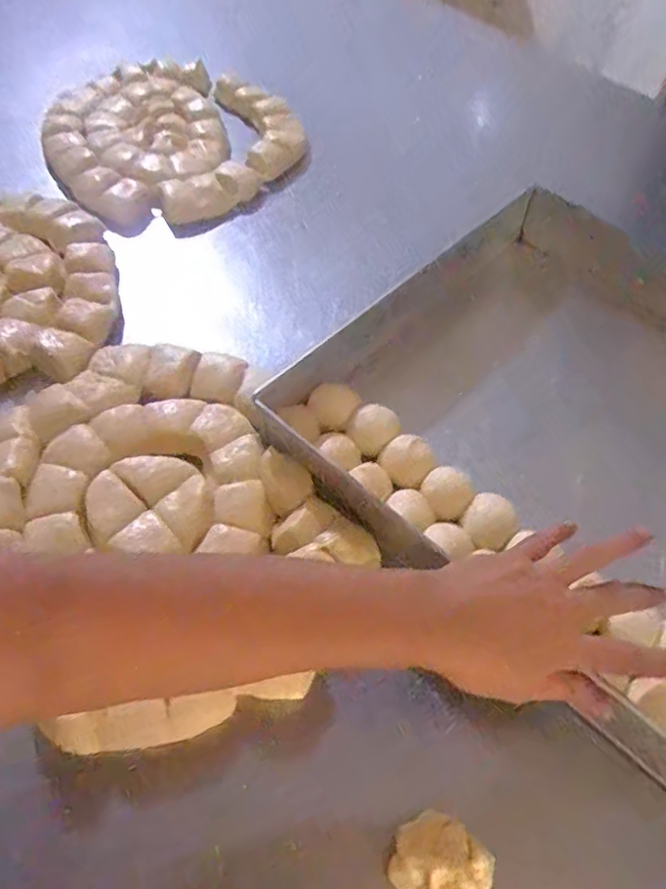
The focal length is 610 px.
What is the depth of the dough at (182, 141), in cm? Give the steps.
Edge pixels: (41, 146), (308, 146)
True size ~ 33.0 cm
Size in the image = 308 - 41 = 267 px
Distance = focal length * true size / size in the image = 610 * 33.0 / 267 = 75.4 cm
